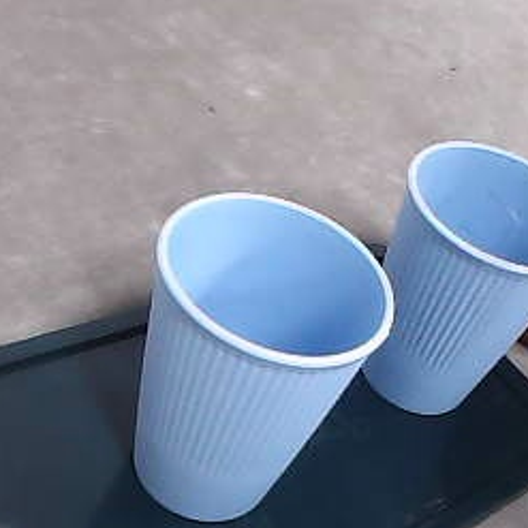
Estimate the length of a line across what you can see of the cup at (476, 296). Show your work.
Actual size ≈ 12.3 cm
Edges: (446, 412), (515, 155)
Apparent size = √((515 - 446)² + (412 - 155)²) = 266 px
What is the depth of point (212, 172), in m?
0.545
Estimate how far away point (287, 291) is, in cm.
37.3
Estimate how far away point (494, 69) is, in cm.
75.7
